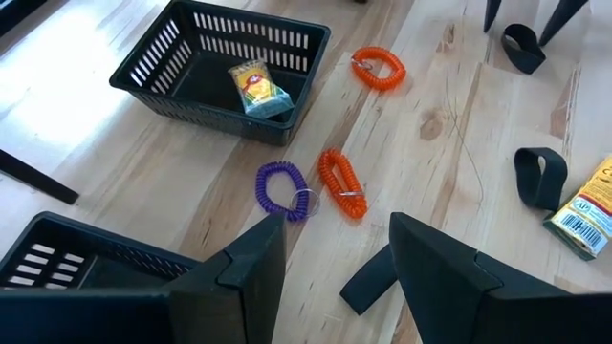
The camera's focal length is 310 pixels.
Input: Guess how far the purple coil at (282, 189) is from the lens.
Output: 25.8 centimeters
Input: Checking alignment with the purple coil at (282, 189): does the arm go left or right?
Output: left
Input: Distance between end-effector fingertips and the orange coil at (341, 182)?
Output: 15.1 centimeters
